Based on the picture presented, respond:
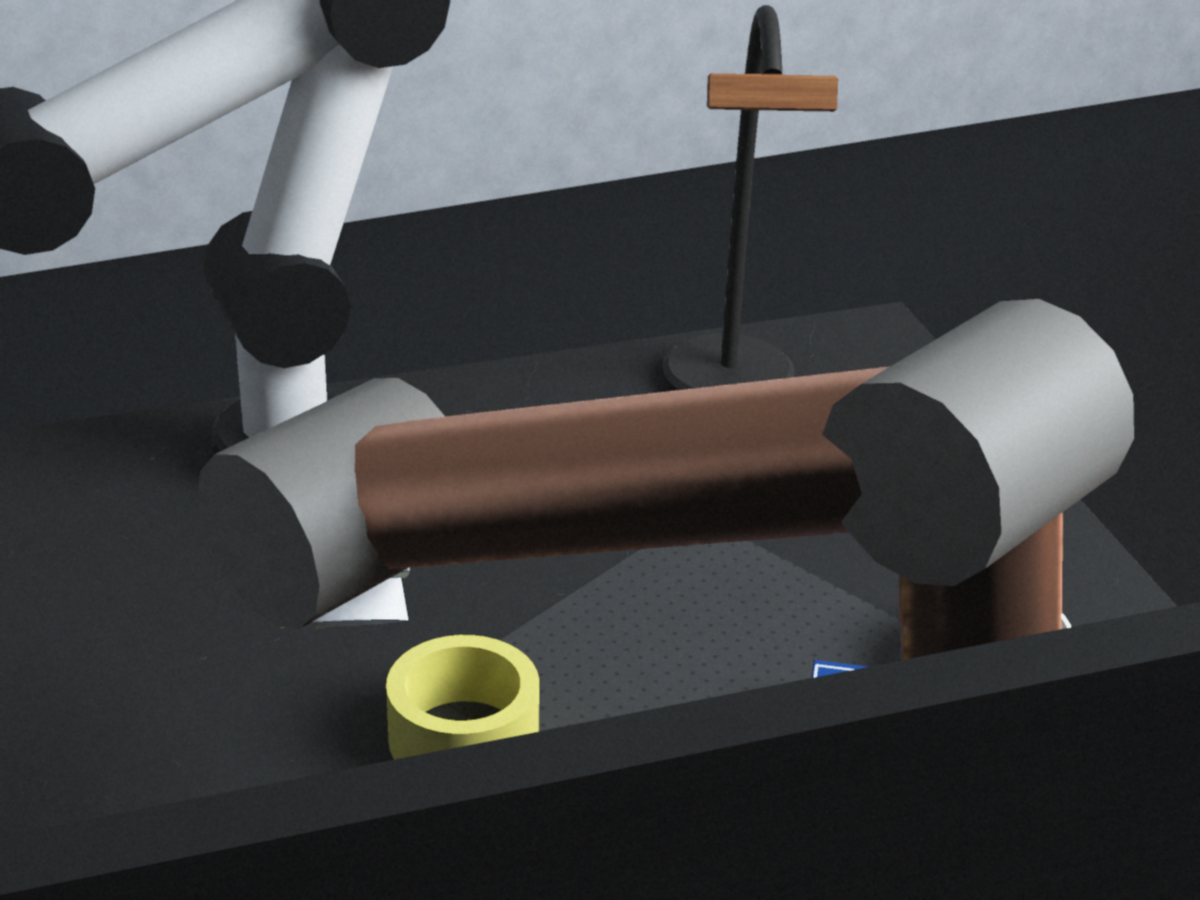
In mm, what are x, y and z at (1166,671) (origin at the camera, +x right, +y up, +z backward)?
(161, -63, -580)

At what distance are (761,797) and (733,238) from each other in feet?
3.794

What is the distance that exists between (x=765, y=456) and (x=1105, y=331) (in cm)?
294.6

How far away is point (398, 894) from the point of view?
0.531m

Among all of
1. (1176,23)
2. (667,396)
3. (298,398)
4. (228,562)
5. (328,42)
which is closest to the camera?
(667,396)

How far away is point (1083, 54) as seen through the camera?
4.381 m

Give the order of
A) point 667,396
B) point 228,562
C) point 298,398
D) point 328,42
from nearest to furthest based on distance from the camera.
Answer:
point 667,396 < point 228,562 < point 328,42 < point 298,398

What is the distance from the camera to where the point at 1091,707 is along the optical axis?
57.8 centimetres

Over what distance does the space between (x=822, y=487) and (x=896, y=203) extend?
3.305 m

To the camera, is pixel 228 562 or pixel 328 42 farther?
pixel 328 42

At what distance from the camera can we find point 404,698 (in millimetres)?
1329

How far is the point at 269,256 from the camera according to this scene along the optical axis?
1510 mm

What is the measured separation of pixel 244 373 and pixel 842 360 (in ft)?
1.763

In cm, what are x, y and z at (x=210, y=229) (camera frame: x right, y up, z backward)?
(-72.5, 41.0, -380.2)

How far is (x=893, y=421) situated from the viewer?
774 millimetres

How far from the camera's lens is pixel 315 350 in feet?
5.072

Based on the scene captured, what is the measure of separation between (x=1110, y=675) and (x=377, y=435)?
415 millimetres

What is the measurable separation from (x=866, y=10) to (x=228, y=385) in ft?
5.119

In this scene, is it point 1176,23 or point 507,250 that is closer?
point 507,250

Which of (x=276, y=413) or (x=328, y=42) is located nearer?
(x=328, y=42)

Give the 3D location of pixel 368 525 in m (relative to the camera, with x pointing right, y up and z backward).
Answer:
(-0.101, -0.033, -0.893)

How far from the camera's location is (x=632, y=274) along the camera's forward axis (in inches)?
148.07

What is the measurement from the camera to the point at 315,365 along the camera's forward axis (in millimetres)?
1577
